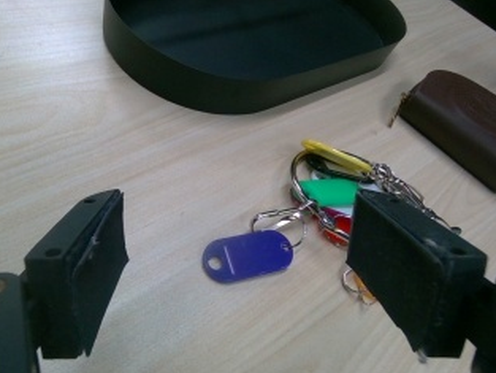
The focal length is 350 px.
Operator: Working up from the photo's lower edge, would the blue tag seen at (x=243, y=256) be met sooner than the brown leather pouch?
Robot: yes
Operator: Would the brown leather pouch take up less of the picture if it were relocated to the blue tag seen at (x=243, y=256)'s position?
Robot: no
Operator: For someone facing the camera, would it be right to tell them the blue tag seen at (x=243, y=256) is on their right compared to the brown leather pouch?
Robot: yes
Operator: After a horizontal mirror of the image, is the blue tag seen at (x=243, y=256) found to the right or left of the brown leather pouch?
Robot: right
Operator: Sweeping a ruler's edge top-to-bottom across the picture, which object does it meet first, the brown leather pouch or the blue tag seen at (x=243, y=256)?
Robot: the brown leather pouch
